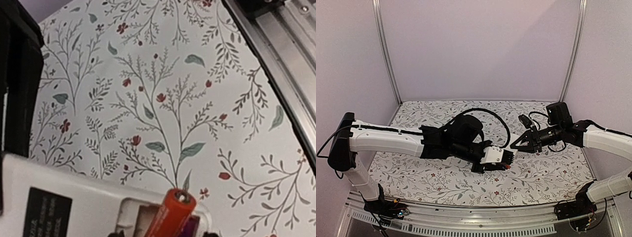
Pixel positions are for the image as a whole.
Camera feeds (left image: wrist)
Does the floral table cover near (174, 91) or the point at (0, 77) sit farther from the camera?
The floral table cover near (174, 91)
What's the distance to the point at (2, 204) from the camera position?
Around 98 mm
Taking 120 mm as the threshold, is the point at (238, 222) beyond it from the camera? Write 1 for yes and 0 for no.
1
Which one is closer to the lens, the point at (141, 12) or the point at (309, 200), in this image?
The point at (309, 200)
